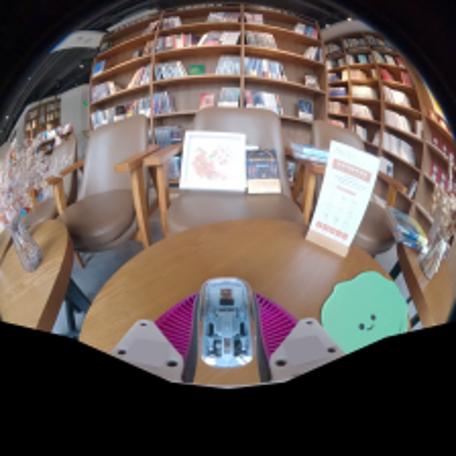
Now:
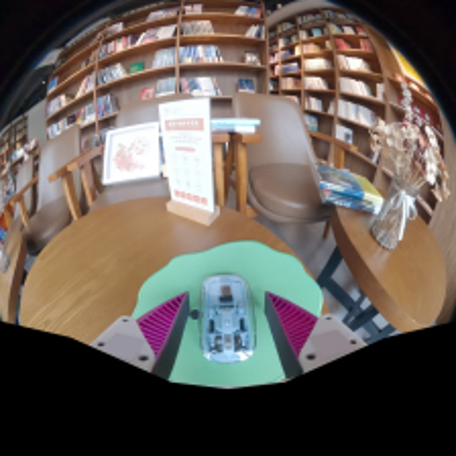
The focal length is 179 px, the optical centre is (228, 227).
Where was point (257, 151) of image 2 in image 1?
hidden
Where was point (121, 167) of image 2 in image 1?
[200, 174]
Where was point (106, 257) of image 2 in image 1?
[266, 283]
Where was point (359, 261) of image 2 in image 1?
[417, 287]
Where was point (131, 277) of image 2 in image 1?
[306, 304]
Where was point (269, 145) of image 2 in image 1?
hidden
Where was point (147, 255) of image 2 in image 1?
[311, 282]
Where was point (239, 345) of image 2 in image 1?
moved
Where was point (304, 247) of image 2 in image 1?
hidden
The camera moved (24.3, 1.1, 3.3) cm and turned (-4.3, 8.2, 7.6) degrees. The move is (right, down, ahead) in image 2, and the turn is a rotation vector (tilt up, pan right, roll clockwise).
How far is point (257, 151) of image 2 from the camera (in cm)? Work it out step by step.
Match in image 1: hidden, so can't triangulate
Depth: about 86.3 cm
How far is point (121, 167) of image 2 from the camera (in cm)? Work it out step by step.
Match in image 1: (200, 174)
Lens distortion: too large to triangulate
Depth: about 70.3 cm
